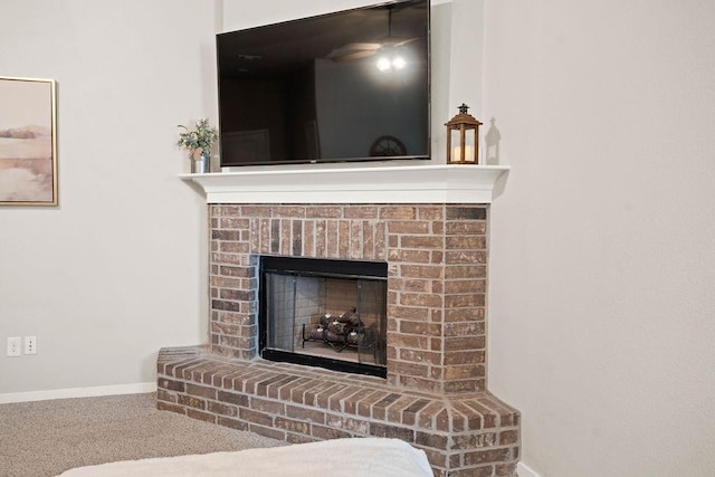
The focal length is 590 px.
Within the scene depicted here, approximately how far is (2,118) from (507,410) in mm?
3132

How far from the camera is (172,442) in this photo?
9.27ft

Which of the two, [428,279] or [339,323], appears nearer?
[428,279]

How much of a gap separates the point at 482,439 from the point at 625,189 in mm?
1253

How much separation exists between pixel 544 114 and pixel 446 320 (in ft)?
3.35

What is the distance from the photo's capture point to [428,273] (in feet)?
9.09

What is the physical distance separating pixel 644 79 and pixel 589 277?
663 mm

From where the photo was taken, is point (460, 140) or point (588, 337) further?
point (460, 140)

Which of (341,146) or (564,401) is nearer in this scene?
(564,401)

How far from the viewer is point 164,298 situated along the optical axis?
11.9ft

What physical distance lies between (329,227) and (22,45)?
208 cm

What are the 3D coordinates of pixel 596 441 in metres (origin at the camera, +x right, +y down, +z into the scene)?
(0.80, 0.68, 1.97)

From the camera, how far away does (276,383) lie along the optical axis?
2.95 m

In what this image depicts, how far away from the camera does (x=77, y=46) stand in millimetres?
3447

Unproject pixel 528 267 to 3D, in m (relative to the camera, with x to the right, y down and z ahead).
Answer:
(0.71, 0.12, 2.44)

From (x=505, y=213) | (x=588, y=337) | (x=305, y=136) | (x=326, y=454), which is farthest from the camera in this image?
(x=305, y=136)

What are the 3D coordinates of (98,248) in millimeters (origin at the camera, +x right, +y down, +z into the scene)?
(-1554, 60, 3531)

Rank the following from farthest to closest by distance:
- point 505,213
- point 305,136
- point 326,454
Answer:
point 305,136 → point 505,213 → point 326,454

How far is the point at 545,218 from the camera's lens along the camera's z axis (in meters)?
2.30

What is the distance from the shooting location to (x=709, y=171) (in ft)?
4.88

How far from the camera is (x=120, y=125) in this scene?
11.5 ft

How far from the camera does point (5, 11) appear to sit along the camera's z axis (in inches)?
131

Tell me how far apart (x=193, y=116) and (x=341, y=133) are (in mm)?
1108
